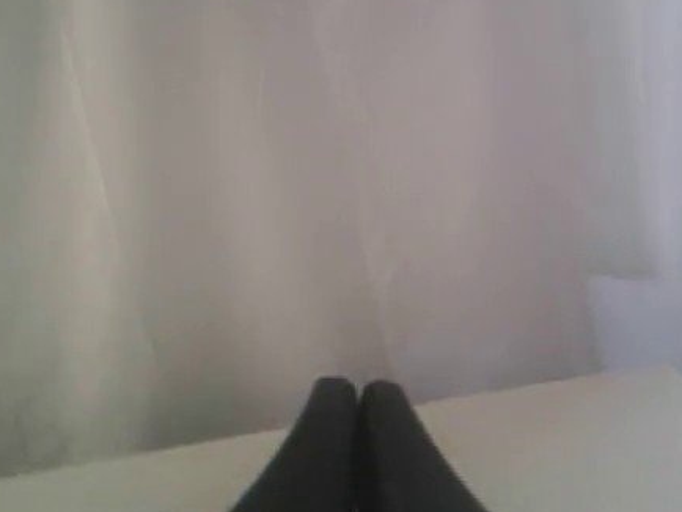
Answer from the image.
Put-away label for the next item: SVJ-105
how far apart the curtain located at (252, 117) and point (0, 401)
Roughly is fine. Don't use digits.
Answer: Four hundred twenty-two millimetres
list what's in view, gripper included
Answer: pale curtain-like sheet, light flat surface, dark gripper fingers
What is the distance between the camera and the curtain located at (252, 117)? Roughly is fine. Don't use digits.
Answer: Seven hundred thirty-six millimetres
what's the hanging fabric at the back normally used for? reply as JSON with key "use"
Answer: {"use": "covering a window or screening off an area"}
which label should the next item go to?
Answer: SVJ-105
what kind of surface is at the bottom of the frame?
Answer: plain, pale flat surface
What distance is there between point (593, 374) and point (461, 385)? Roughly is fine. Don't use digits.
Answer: One hundred thirty-five millimetres
